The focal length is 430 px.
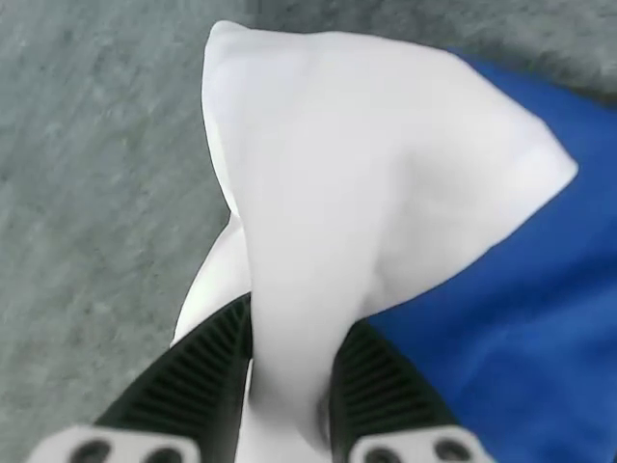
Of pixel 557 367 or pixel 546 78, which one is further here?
pixel 546 78

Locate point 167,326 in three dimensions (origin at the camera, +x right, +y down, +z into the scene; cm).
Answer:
(-8.0, 5.0, 23.0)

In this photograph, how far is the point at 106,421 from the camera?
3.09 inches

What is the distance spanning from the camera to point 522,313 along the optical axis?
18.0 centimetres

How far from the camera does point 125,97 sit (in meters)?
0.222

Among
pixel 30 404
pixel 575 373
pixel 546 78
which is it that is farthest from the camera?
pixel 30 404

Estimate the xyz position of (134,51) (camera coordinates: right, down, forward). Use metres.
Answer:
(-0.092, -0.091, 0.219)

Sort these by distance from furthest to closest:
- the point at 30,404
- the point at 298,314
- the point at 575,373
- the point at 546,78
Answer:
the point at 30,404 > the point at 546,78 > the point at 575,373 > the point at 298,314

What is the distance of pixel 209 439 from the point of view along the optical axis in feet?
0.265

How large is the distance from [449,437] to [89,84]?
9.06 inches

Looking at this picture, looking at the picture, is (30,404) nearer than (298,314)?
No

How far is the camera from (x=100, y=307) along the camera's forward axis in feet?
0.758

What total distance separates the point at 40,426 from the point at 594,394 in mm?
277

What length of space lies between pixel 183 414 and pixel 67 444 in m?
0.020

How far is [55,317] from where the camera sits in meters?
0.233

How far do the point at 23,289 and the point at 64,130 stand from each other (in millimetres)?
88

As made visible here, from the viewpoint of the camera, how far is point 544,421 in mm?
177

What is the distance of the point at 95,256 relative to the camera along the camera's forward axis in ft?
0.753

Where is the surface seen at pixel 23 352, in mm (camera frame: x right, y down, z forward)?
(-161, 66, 238)

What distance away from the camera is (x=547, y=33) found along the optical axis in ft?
0.677

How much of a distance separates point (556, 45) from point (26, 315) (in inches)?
11.93

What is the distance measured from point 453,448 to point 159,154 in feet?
0.646
